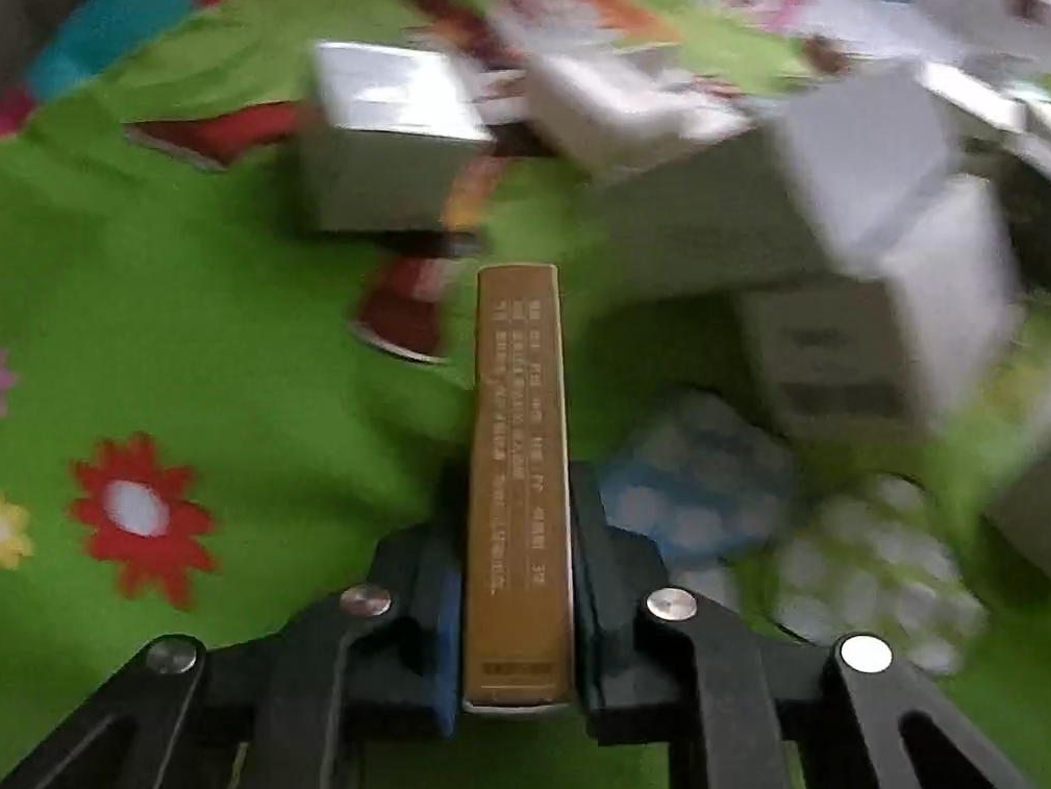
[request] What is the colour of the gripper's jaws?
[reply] The gripper's jaws are black.
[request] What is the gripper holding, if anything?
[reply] A thin brownish-gold box
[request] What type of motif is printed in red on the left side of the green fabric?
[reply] Flower
[request] Check whether the thin gold-edged box at (519, 476) measures more than 3.8 centimeters from side to side. Write 1 for yes and 0 for no.
[reply] 0
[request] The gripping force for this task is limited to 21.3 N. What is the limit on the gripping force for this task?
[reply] 21.3 N
